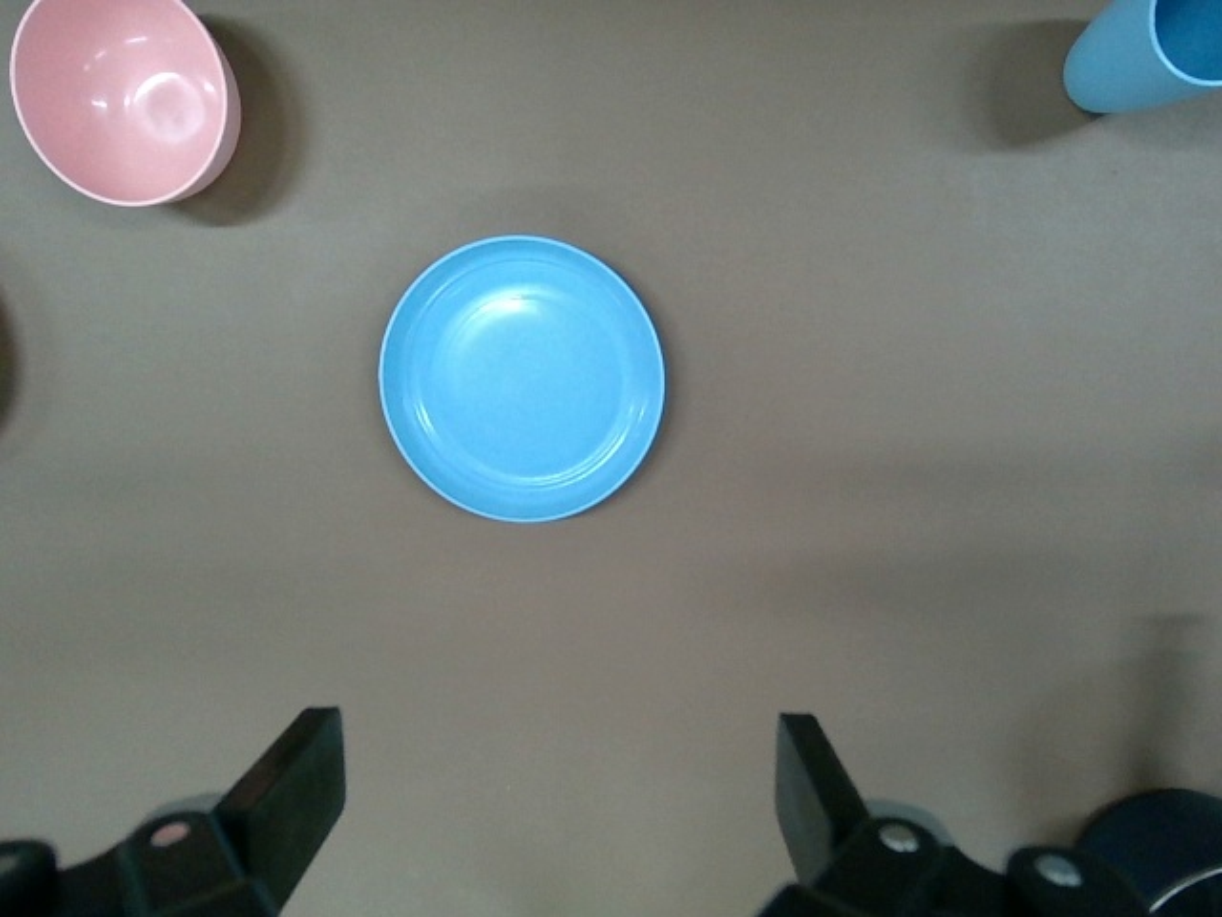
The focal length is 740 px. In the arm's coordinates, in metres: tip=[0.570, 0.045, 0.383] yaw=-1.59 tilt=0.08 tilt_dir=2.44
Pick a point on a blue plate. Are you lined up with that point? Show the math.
Blue plate: at (520, 373)
Spot straight below the gripper: (620, 456)
Error right in the image ≈ -0.071 m
Error up in the image ≈ 0.059 m
Image right, in the arm's axes = (cos(yaw), sin(yaw)) = (cos(-1.59), sin(-1.59)) = (-0.019, -1.000)
Image up, in the arm's axes = (-sin(yaw), cos(yaw)) = (1.000, -0.019)
Move = error right * image right + error up * image up = -0.071 * (-0.019, -1.000) + 0.059 * (1.000, -0.019) = (0.060, 0.070) m
Goal = tip + move = (0.570, 0.045) + (0.060, 0.070) = (0.630, 0.115) m
Distance to move = sqrt(0.060^2 + 0.070^2) = 0.092 m
Lined up (within 0.02 m)? 0.092 >= 0.02, so no
